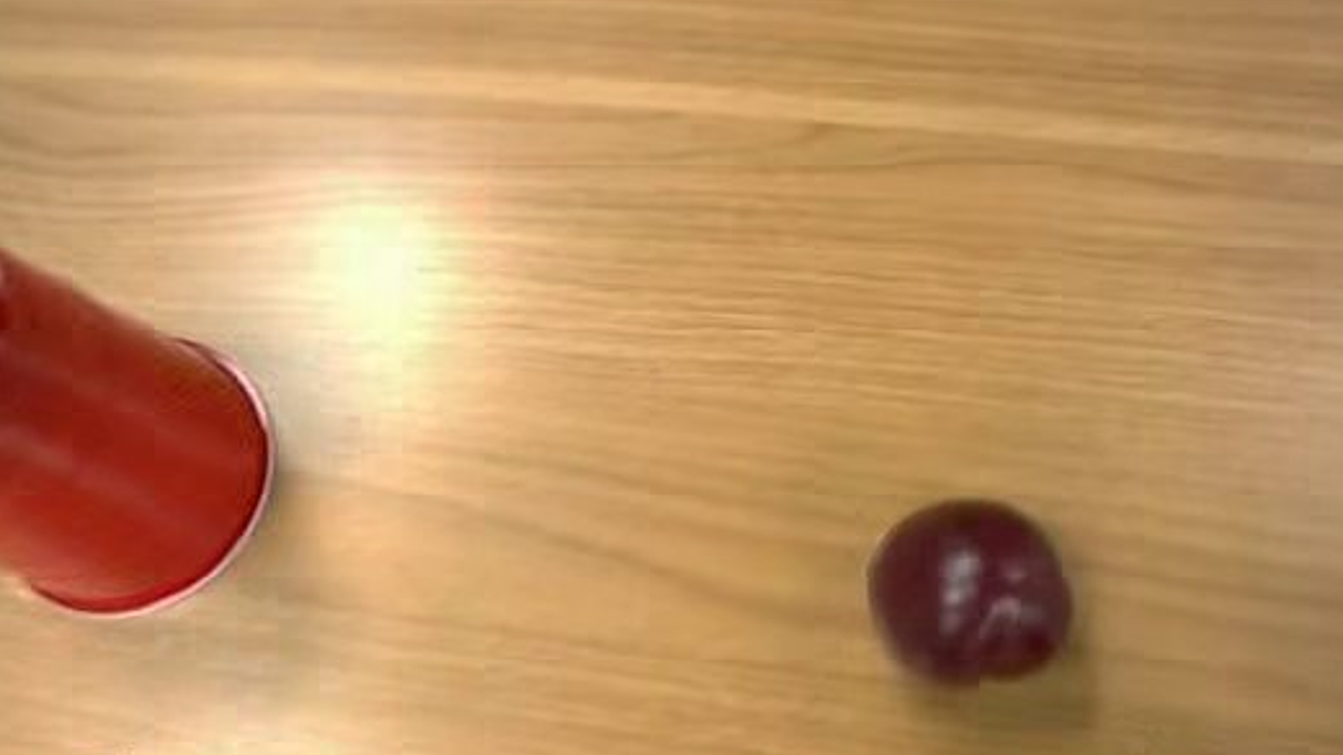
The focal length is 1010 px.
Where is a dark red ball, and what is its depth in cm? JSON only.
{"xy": [970, 593], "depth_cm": 25.9}
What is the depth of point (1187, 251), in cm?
32.6
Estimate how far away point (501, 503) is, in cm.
31.8
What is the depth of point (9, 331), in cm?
22.6
